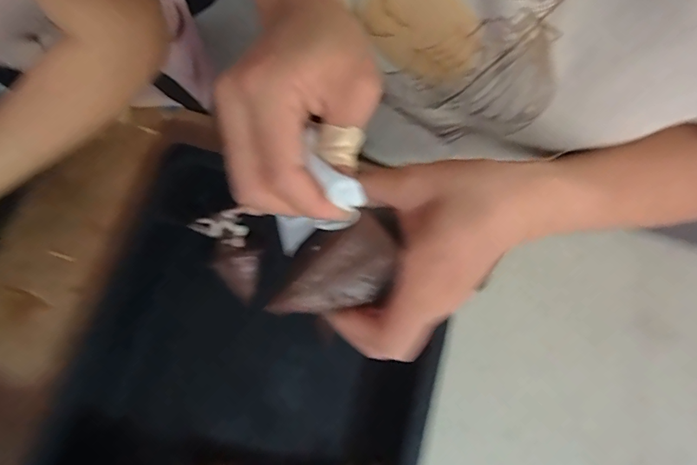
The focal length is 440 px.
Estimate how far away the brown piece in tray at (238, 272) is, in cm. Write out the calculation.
Endpoints: (244, 246), (244, 303)
Real span ≈ 6.0 cm
Span in the image = 303 - 246 = 57 px
Depth = focal length · real span / span in the image = 440 · 6.0 / 57 = 46.3 cm
